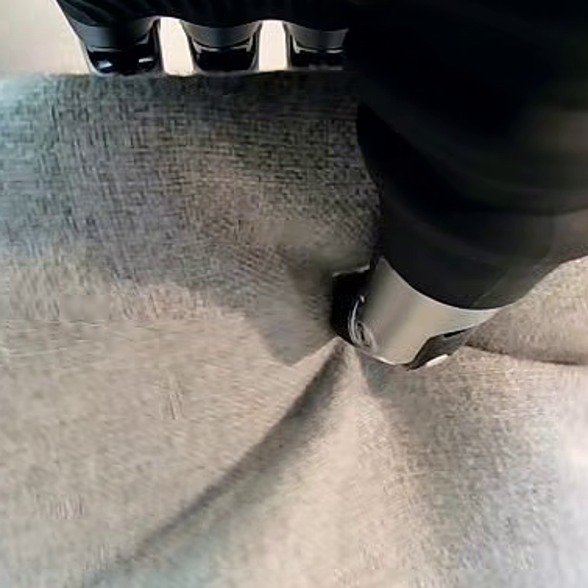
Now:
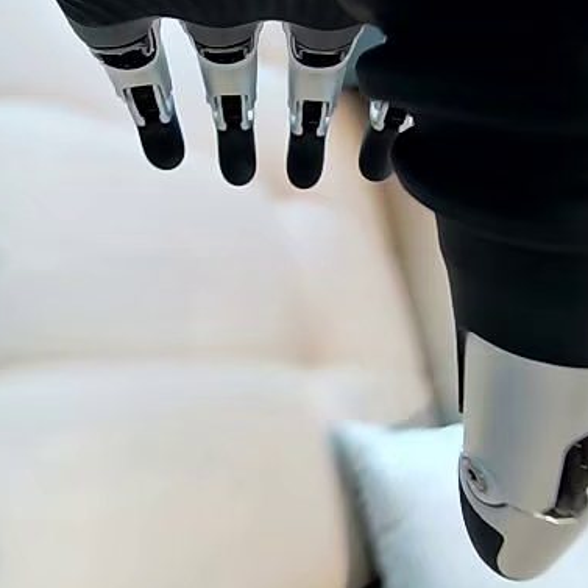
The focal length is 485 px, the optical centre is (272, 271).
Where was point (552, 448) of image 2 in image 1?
on the gripper
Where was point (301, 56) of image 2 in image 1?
on the gripper
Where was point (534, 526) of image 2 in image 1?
on the gripper
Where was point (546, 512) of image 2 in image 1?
on the gripper
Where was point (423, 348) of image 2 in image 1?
hidden
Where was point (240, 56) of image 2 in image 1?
on the gripper
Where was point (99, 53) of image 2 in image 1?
on the gripper
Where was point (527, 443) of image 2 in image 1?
on the gripper
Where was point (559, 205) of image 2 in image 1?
on the gripper
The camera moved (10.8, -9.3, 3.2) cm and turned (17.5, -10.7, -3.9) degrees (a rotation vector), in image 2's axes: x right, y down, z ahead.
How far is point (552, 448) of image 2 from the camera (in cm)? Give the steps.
Same point in image 1: it moves with the camera, so can't triangulate
Depth by eye ~ 7.1 cm
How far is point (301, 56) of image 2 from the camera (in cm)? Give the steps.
Same point in image 1: it moves with the camera, so can't triangulate
Depth by eye ~ 14.5 cm
